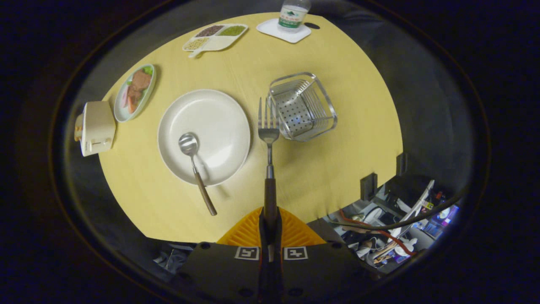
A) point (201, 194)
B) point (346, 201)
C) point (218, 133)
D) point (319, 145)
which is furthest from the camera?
point (346, 201)

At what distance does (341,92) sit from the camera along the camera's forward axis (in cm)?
26.5

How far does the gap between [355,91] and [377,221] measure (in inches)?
77.56

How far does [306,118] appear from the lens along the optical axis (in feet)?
0.860

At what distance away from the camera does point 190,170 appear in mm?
252

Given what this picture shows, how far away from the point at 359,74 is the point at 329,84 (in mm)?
132

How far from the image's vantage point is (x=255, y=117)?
10.12 inches

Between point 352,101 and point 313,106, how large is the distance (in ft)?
0.398

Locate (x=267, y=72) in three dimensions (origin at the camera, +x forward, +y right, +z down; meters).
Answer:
(0.242, -0.012, -0.208)

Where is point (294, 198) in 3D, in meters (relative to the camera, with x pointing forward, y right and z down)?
(0.294, 0.046, 0.105)

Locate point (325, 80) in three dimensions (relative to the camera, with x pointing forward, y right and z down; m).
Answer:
(0.256, 0.119, -0.206)

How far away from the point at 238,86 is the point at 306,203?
331 millimetres

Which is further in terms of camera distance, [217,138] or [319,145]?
[319,145]

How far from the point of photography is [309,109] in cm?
25.7

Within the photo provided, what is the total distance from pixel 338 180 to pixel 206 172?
0.293 meters

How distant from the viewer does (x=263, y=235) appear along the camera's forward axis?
85mm

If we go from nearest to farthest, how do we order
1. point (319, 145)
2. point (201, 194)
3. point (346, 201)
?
1. point (201, 194)
2. point (319, 145)
3. point (346, 201)

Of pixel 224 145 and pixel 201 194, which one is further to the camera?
pixel 224 145

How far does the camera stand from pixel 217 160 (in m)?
0.260

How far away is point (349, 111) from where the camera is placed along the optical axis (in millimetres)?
274

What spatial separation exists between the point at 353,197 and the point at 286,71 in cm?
39.6

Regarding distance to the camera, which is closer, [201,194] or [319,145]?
[201,194]

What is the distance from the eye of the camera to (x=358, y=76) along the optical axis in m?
0.262
